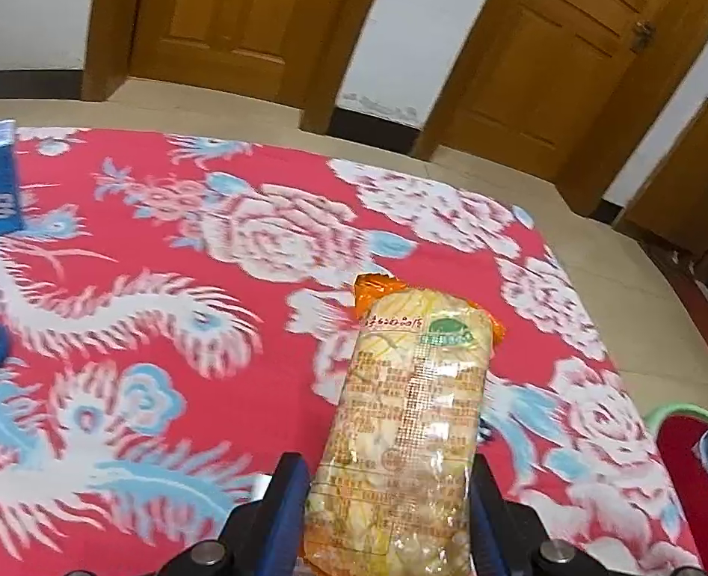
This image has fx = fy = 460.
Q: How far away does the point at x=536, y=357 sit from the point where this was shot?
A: About 299 mm from the camera.
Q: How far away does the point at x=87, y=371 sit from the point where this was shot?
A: About 193 mm from the camera.
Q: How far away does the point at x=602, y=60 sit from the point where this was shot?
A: About 1718 mm from the camera.
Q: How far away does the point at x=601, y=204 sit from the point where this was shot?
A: About 2043 mm from the camera.
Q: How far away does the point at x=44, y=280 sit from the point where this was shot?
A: About 222 mm from the camera.
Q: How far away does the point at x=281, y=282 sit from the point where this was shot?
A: About 276 mm from the camera.
